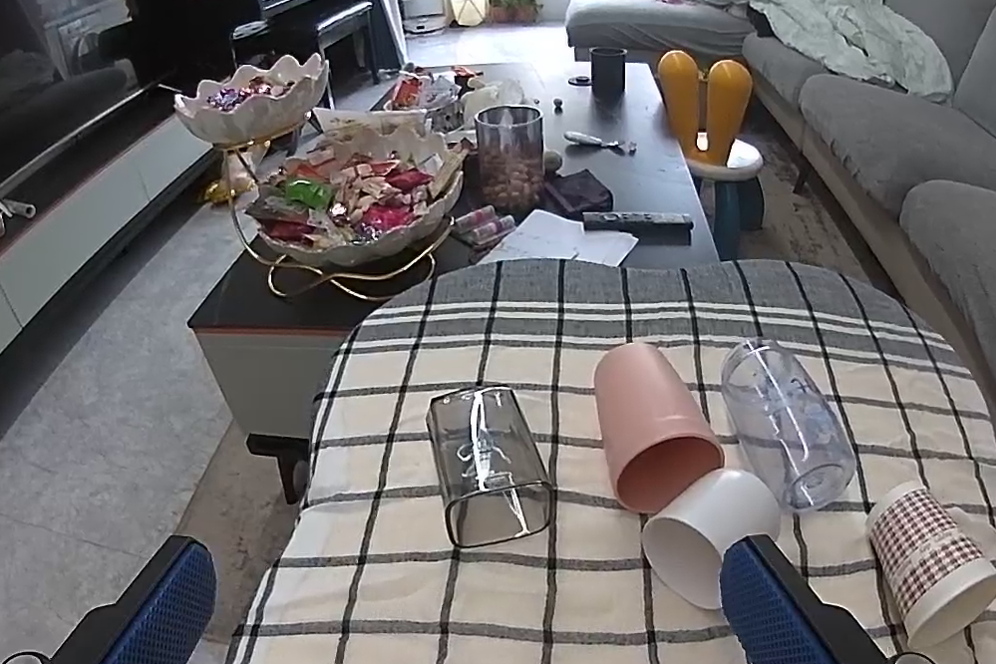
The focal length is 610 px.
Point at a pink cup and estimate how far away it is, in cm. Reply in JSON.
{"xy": [637, 403], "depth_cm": 37.9}
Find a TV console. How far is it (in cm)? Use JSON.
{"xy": [112, 182], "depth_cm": 154.3}
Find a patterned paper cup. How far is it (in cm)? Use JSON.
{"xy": [942, 578], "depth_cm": 25.5}
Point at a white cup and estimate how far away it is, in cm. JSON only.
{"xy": [726, 506], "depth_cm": 31.5}
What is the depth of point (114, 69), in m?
1.843
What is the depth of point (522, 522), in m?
0.393
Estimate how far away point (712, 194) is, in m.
1.429
